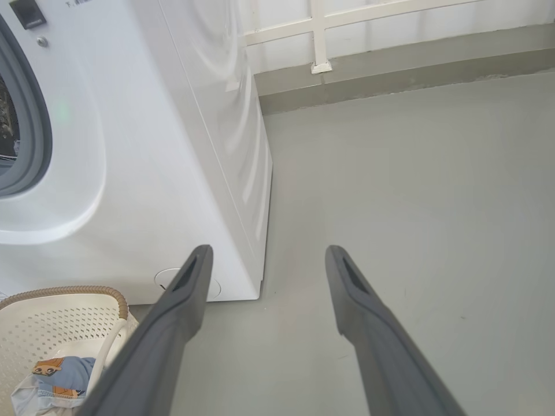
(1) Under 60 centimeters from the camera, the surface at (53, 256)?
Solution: yes
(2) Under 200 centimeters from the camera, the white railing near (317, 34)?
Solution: yes
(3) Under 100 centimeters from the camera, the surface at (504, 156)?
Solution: yes
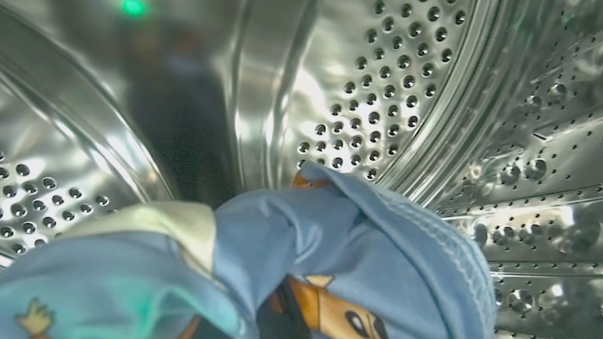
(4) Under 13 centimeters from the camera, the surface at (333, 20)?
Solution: no
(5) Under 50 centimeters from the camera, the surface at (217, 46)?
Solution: yes
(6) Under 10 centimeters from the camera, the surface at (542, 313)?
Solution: no
